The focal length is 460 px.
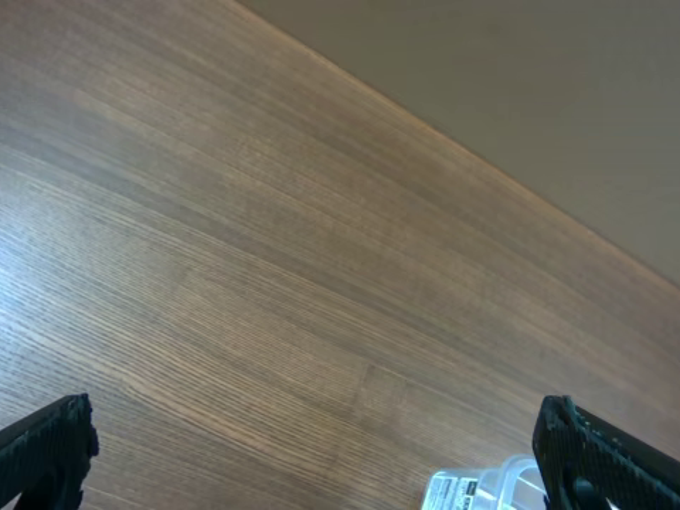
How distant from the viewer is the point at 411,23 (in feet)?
1.42

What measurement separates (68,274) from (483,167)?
1.409ft

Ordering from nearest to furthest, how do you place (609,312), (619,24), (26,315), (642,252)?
(26,315) < (619,24) < (609,312) < (642,252)

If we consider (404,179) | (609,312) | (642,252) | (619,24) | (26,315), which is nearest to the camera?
(26,315)

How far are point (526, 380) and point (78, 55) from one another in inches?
19.55

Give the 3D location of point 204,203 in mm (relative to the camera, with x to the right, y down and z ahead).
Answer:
(-112, -43, 375)

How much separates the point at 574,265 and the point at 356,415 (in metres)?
0.33

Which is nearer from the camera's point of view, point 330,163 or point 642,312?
point 330,163

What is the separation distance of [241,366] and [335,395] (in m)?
0.08

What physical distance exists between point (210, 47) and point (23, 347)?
1.021ft

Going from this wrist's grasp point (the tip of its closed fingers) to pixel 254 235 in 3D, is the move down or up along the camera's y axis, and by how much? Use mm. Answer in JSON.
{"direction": "up", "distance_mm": 50}

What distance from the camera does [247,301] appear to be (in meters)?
0.36

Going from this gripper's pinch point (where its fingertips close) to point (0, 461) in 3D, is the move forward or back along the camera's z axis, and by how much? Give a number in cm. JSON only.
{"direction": "back", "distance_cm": 2.9}

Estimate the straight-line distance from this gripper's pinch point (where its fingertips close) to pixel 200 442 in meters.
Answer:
0.25

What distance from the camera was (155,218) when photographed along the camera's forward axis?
0.35 metres

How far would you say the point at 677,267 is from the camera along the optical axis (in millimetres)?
573

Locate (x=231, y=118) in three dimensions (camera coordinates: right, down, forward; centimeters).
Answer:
(-10.0, -12.5, 41.7)

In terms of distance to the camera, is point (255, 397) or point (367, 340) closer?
point (255, 397)

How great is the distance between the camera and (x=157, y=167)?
0.37 metres

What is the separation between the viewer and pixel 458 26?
16.50 inches

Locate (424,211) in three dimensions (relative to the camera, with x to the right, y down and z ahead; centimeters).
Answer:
(8.4, -4.3, 46.9)

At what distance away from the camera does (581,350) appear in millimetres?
488

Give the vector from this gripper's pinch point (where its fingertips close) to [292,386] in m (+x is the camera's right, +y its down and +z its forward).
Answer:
(-0.031, 0.066, 0.255)

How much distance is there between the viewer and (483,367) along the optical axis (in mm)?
429

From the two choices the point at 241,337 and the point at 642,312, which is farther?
the point at 642,312

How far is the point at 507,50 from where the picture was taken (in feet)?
1.39

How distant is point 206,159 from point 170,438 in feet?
0.73
